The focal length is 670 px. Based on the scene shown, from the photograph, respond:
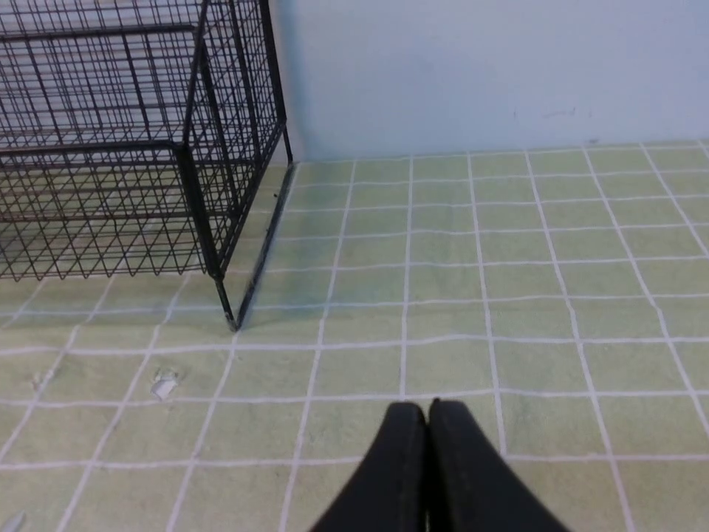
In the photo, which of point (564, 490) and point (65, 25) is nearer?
point (564, 490)

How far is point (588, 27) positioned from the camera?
54.2cm

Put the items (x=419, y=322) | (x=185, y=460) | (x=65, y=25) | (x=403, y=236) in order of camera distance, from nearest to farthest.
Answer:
(x=185, y=460)
(x=419, y=322)
(x=403, y=236)
(x=65, y=25)

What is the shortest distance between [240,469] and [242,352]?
8.6 cm

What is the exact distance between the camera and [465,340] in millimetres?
383

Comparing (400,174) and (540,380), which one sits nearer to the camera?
(540,380)

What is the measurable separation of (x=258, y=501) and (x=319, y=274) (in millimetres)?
183

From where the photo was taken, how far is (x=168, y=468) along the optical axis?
328 millimetres

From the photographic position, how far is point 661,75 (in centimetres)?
56.0

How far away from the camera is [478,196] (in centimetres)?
53.5

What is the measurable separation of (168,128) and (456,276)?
0.293 metres

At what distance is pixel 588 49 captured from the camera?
1.811 feet

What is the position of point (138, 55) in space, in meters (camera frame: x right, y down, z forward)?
(-0.173, -0.170, 0.561)

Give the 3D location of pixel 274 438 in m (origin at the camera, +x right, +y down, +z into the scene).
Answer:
(-0.040, 0.086, 0.336)

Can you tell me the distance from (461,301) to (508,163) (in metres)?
0.213

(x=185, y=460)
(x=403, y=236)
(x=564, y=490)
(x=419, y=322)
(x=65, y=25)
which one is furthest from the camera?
(x=65, y=25)

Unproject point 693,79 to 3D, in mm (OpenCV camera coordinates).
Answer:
(289, -160, 559)

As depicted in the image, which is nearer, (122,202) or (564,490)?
(564,490)

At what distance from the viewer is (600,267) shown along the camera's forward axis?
1.433ft

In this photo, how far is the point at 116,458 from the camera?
338 mm

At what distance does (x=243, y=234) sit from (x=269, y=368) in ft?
0.513

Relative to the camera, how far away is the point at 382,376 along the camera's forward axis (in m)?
0.365

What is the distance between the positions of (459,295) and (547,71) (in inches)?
9.99
